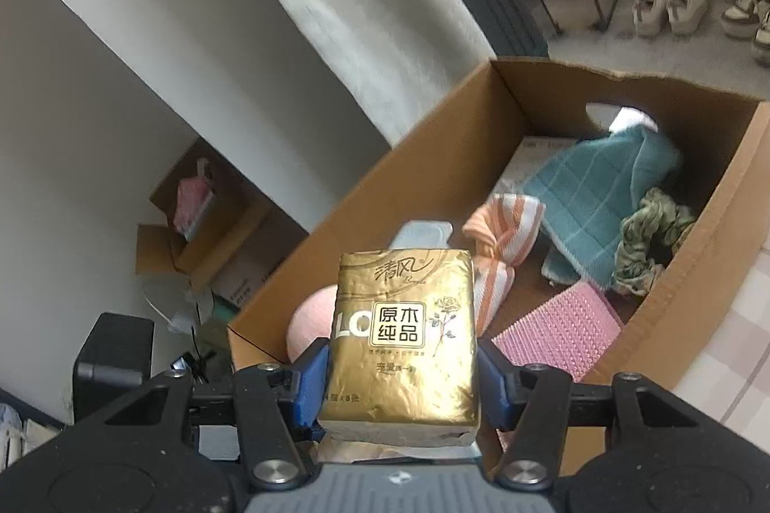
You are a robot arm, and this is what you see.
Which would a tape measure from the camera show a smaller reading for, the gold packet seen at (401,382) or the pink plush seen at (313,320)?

the gold packet

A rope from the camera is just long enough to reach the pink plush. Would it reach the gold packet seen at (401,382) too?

yes

